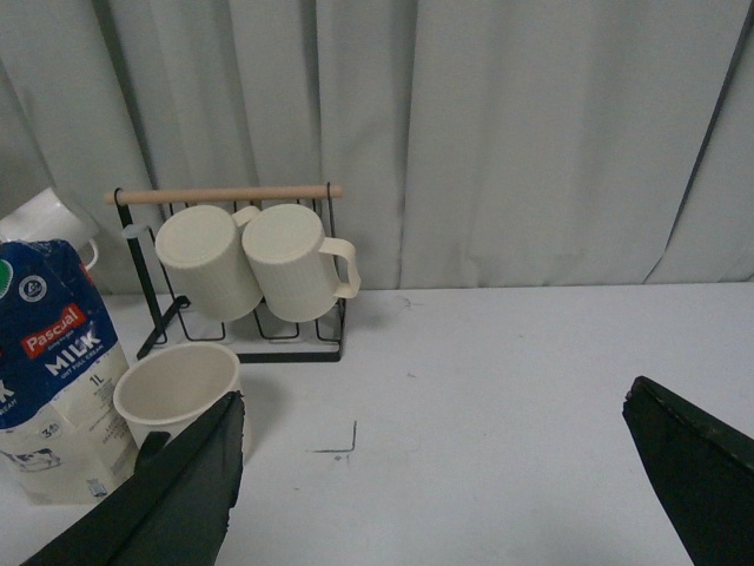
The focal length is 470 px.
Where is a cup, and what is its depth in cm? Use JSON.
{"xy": [289, 252], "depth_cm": 41.7}
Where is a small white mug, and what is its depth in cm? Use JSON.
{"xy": [169, 388], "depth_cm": 41.0}
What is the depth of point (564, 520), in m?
0.351
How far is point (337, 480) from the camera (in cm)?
38.6
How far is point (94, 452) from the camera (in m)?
0.350
